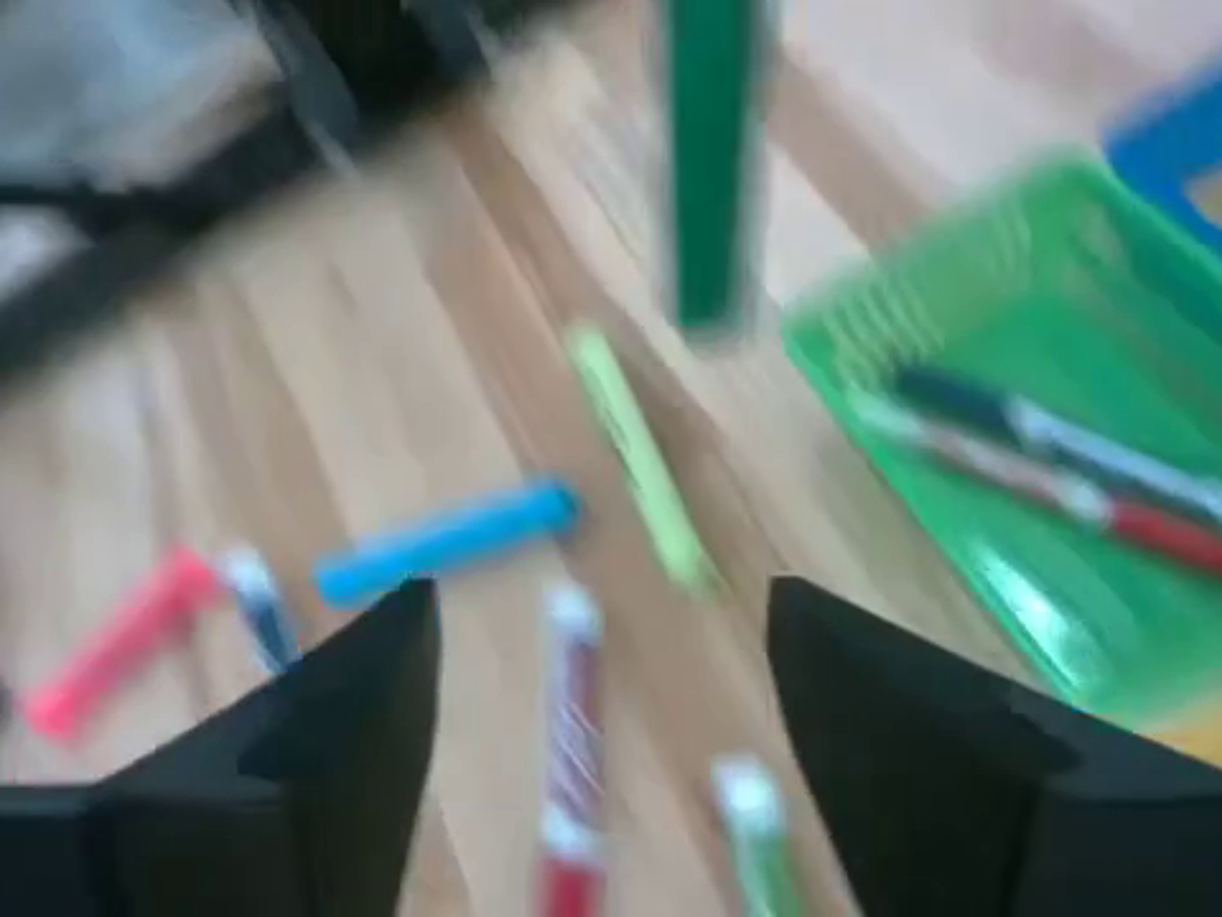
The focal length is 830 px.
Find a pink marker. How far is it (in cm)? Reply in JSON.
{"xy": [179, 587], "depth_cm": 40.0}
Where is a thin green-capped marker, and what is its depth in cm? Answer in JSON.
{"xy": [650, 480], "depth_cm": 32.3}
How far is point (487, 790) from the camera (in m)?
0.316
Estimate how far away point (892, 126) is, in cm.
36.0
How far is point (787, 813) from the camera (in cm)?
27.5
